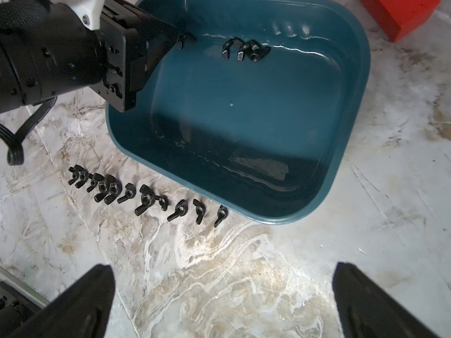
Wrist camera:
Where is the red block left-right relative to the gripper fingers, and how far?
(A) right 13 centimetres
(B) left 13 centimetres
A
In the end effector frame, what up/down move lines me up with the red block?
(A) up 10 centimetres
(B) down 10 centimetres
A
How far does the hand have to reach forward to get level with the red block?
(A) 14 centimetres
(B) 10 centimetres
A
